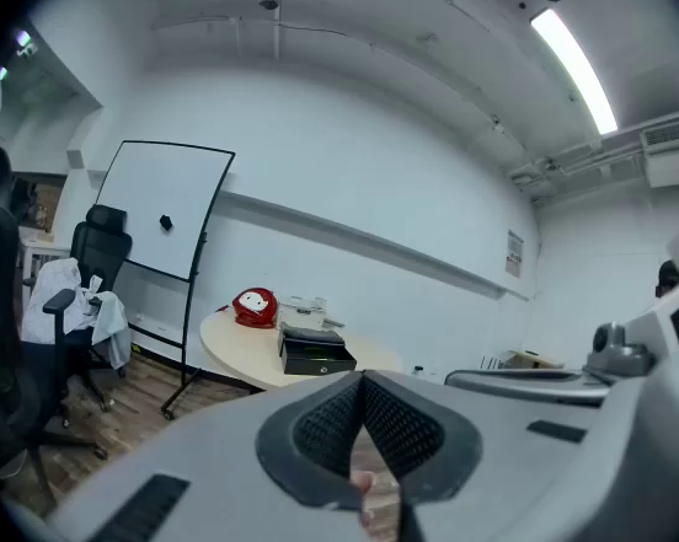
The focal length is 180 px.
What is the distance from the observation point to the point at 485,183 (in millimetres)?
1676

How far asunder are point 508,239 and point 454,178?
1083 millimetres

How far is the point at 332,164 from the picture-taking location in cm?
132.9

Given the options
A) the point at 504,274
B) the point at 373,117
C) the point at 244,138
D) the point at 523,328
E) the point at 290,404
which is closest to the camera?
the point at 290,404

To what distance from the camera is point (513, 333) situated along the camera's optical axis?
1890mm

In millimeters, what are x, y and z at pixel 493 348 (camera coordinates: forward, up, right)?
(1802, -999, 1960)

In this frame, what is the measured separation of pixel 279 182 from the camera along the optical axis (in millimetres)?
1252

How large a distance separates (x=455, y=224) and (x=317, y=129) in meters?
1.488

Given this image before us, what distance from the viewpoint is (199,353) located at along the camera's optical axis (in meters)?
1.232

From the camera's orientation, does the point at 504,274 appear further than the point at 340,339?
Yes

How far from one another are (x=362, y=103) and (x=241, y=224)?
153.1cm

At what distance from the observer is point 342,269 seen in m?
1.462

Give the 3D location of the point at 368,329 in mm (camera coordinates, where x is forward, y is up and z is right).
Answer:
(1489, -495, 237)

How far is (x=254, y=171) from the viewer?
121.7cm

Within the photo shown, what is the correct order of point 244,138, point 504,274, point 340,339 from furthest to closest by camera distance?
point 504,274, point 244,138, point 340,339

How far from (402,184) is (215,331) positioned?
161.3cm

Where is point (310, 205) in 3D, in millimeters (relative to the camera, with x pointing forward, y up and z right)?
(1290, 466, -210)

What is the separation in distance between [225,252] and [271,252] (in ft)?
1.148

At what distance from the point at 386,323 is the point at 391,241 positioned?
0.701m

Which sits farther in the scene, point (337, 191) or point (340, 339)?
point (337, 191)

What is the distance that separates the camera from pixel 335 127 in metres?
1.341

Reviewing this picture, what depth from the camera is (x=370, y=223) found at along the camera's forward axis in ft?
4.498

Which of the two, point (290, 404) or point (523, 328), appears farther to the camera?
point (523, 328)
